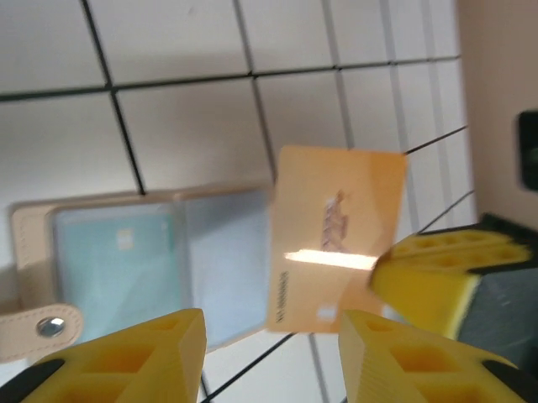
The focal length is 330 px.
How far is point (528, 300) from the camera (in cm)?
12.7
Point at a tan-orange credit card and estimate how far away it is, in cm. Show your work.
Position in the image: (337, 196)
Edge pixels: (329, 332), (342, 149)
Span in pixels = sqrt((342 - 329)^2 + (332 - 149)^2) = 183 px
Actual span ≈ 8.3 cm
Distance = focal length * actual span / span in pixels = 330 * 8.3 / 183 = 15.0 cm
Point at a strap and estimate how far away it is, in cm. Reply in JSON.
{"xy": [21, 340], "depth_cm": 14.0}
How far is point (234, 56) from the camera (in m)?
0.225
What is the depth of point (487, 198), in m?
0.529
